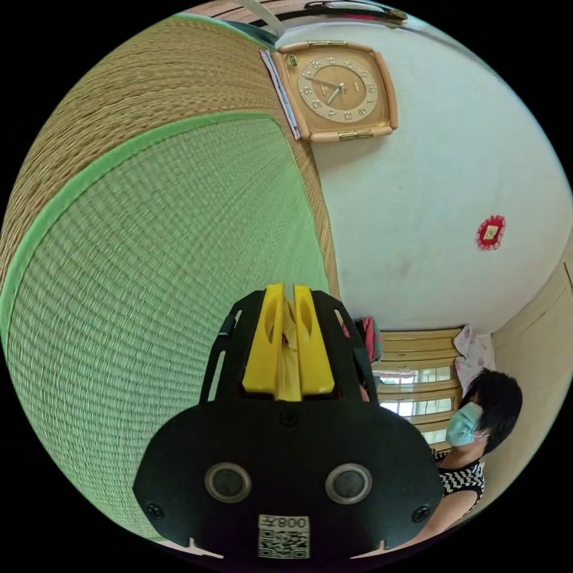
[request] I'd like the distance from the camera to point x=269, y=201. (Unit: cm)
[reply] 28.4 cm
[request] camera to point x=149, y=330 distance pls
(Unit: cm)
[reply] 10.7 cm
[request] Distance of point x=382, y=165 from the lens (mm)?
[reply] 497 mm
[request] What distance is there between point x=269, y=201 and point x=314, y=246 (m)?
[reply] 0.302 m
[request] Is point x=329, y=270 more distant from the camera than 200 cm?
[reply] Nope
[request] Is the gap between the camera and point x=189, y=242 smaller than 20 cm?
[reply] Yep
